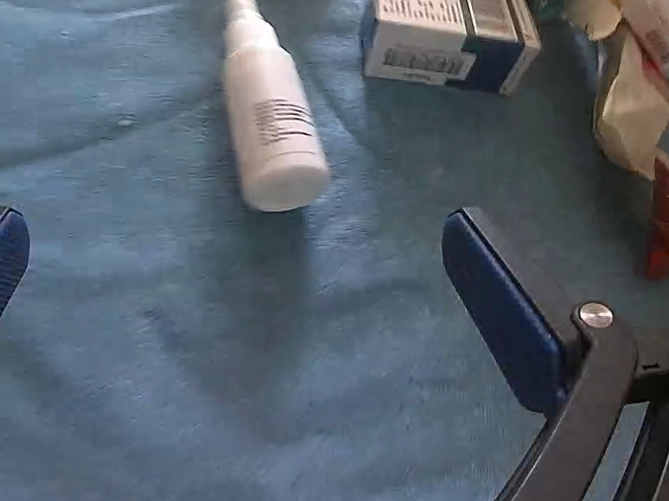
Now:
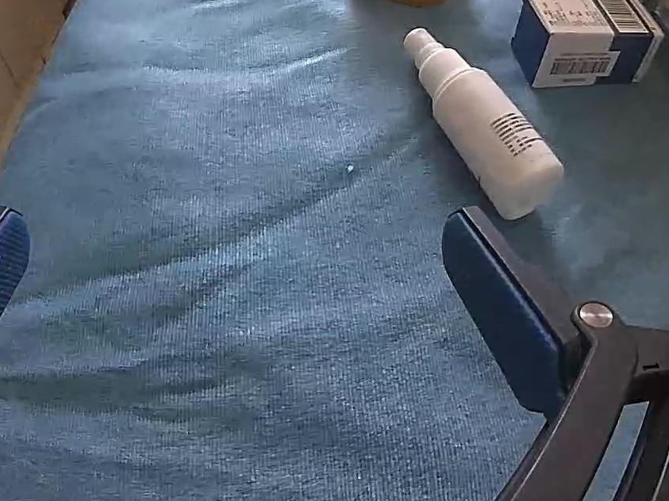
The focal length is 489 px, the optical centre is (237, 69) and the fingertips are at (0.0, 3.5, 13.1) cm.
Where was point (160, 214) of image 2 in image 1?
out of view
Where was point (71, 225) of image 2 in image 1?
out of view
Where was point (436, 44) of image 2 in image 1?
[250, 13]
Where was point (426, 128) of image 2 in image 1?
[218, 97]
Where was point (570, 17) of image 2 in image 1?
[416, 7]
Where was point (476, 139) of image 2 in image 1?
[239, 119]
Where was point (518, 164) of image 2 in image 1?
[265, 155]
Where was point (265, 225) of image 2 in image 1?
[32, 160]
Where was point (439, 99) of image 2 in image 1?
[225, 70]
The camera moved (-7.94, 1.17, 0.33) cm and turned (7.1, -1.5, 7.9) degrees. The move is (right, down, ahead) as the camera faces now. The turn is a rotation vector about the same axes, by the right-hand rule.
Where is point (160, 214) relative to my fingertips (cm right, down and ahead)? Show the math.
In image 1: out of view, so can't triangulate
Estimated depth ≈ 17.9 cm
Right of the camera ≈ -2.9 cm
Down from the camera ≈ 5.5 cm
From the fingertips = (right, down, depth) − fingertips = (-2.9, 5.5, 17.9) − (0.0, 3.5, 13.1) = (-2.9, 2.0, 4.8) cm
Between the fingers? no
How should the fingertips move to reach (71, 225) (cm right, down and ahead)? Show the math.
In image 1: out of view, so can't triangulate
Estimated depth ≈ 17.7 cm
Right of the camera ≈ -6.5 cm
Down from the camera ≈ 6.1 cm
From the fingertips = (right, down, depth) − fingertips = (-6.5, 6.1, 17.7) − (0.0, 3.5, 13.1) = (-6.5, 2.6, 4.6) cm
Between the fingers? no
